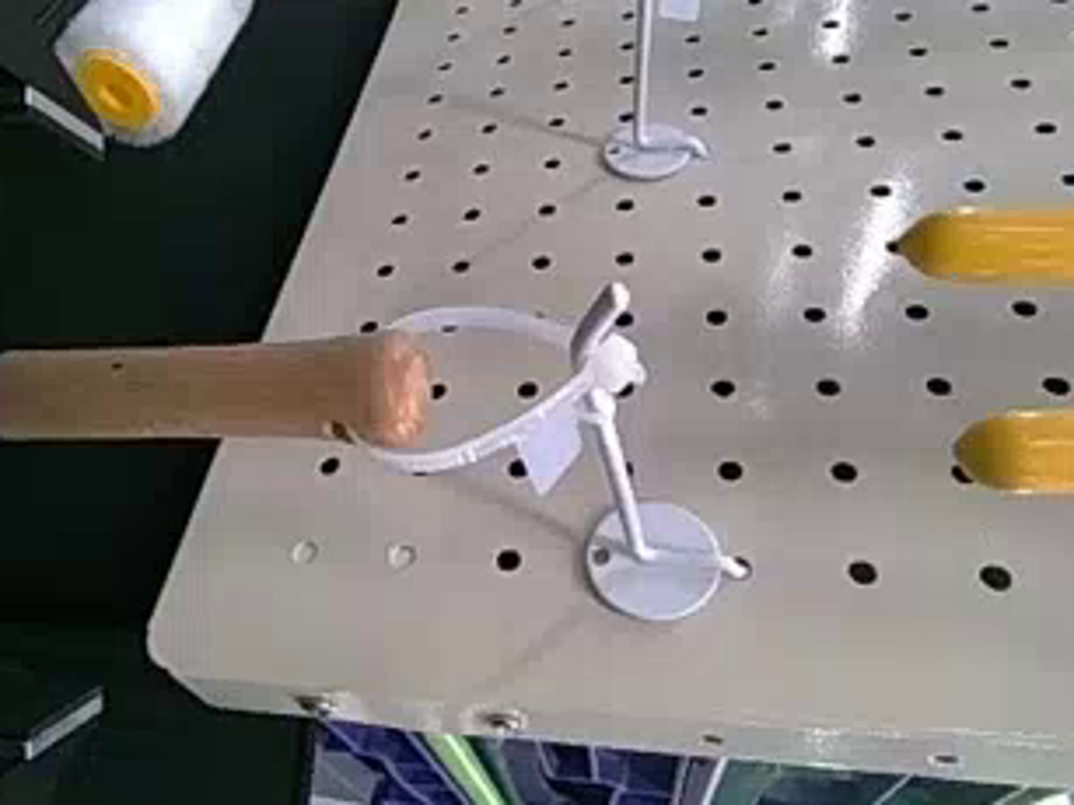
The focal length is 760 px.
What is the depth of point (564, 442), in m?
0.135
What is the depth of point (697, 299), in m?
0.245
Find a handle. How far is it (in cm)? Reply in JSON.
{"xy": [341, 386], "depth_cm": 12.5}
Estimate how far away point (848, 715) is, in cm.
16.4
